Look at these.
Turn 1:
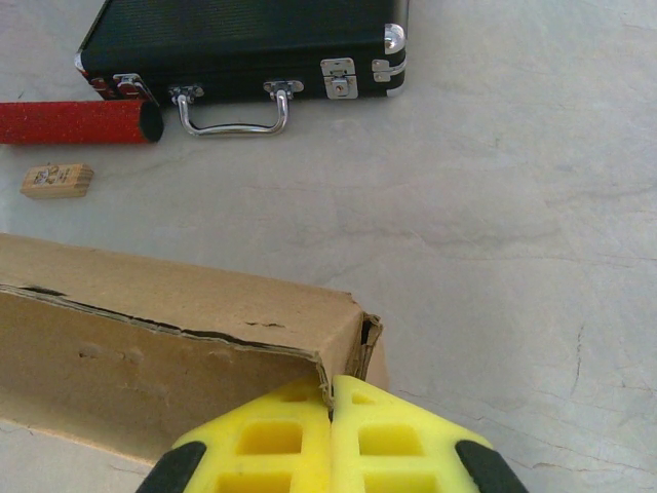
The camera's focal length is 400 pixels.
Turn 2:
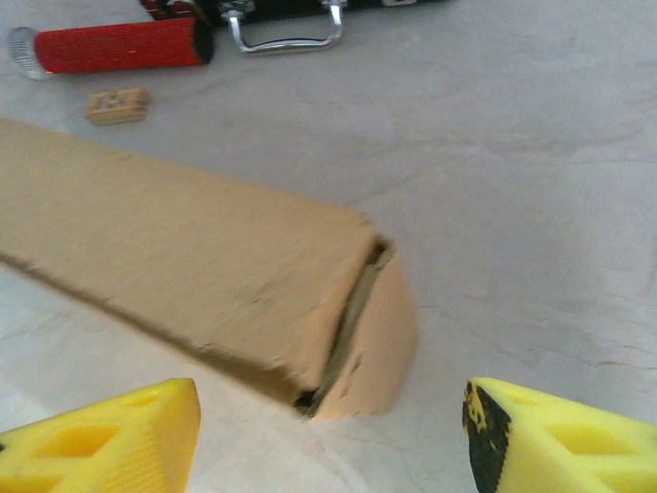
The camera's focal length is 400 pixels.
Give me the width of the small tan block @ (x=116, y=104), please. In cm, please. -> 3.4cm
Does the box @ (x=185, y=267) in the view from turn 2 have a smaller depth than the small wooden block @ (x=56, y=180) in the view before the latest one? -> Yes
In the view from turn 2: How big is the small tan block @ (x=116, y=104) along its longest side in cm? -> 6.2cm
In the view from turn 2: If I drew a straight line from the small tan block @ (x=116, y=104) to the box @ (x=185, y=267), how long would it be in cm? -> 34.7cm
